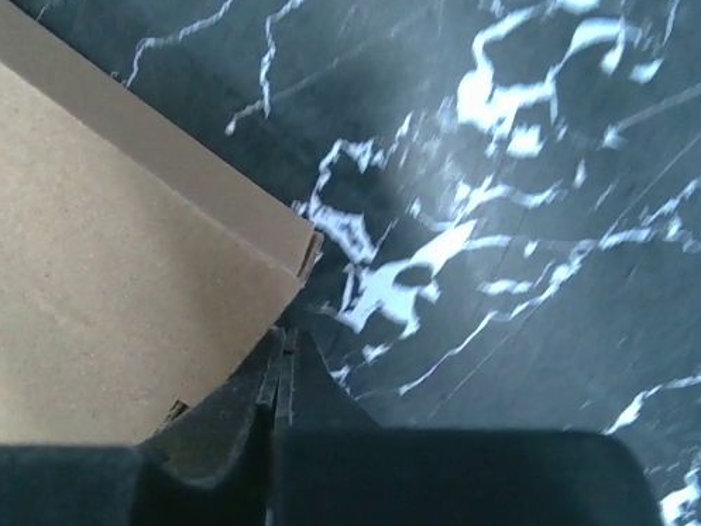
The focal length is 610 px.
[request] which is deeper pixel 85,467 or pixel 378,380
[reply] pixel 378,380
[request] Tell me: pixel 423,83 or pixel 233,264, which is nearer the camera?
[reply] pixel 233,264
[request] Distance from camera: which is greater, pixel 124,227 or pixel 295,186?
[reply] pixel 295,186
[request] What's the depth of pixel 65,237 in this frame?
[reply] 100 mm
